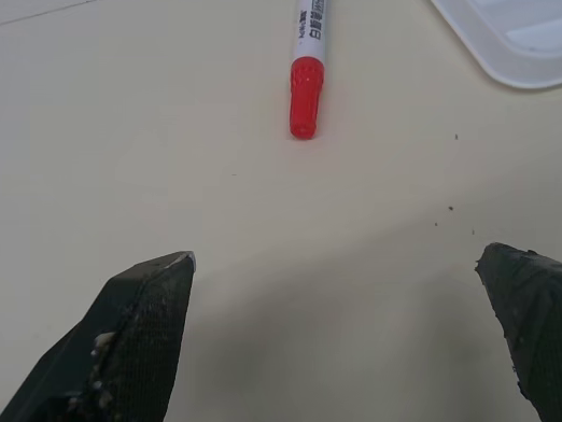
Estimate depth: the spot at pixel <315, 113>. Roughly 16.6 cm from the viewpoint.
Estimate depth: the spot at pixel <440, 230>. Roughly 14.2 cm from the viewpoint.
Estimate depth: the spot at pixel <375, 326>. Roughly 12.3 cm from the viewpoint.
Estimate depth: the spot at pixel <398, 335>. Roughly 11.9 cm from the viewpoint.
Estimate depth: the spot at pixel <115, 353>. Roughly 6.3 cm from the viewpoint.
Estimate depth: the spot at pixel <434, 209>. Roughly 14.8 cm from the viewpoint.
Distance of the spot at pixel <441, 40> from the lens? I'd estimate 19.6 cm.
